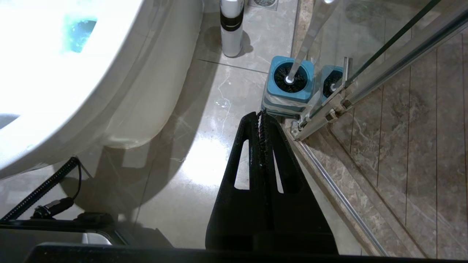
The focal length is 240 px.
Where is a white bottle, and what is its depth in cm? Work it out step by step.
Location: (228, 34)
Endpoints: (221, 28), (242, 28)
Size in pixels = 242 - 221 = 21 px
True size ~ 5.6 cm
Distance from the camera = focal length * true size / size in pixels = 240 * 5.6 / 21 = 64.0 cm
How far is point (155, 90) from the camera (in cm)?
57.1
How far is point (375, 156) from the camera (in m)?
0.661
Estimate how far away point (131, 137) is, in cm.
60.0
